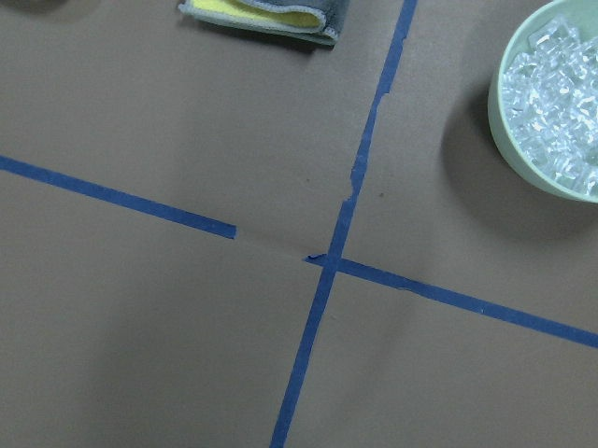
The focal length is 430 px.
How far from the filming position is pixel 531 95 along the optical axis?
0.958 feet

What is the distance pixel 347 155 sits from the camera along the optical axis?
31.6 cm

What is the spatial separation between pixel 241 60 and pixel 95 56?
0.352 feet

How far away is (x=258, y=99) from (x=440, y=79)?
0.137m

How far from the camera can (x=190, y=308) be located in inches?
11.95

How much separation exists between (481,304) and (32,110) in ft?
1.160

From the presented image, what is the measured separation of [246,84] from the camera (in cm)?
31.9

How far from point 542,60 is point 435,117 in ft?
0.252

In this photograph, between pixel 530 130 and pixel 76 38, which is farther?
pixel 76 38

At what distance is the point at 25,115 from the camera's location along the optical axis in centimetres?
31.3

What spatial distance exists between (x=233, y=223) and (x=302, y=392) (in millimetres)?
128

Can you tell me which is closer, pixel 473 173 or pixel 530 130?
pixel 530 130

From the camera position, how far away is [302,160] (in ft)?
1.033

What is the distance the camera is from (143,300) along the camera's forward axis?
0.995 ft

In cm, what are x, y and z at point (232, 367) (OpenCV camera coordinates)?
(-4.7, 10.1, 30.1)

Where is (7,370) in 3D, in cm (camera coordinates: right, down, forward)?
(-20.2, 10.2, 29.7)

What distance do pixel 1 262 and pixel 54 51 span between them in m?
0.158

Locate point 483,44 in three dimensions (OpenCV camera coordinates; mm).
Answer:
(139, -135, 326)

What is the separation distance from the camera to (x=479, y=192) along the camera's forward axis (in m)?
0.316

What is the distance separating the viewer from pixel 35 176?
0.309 meters
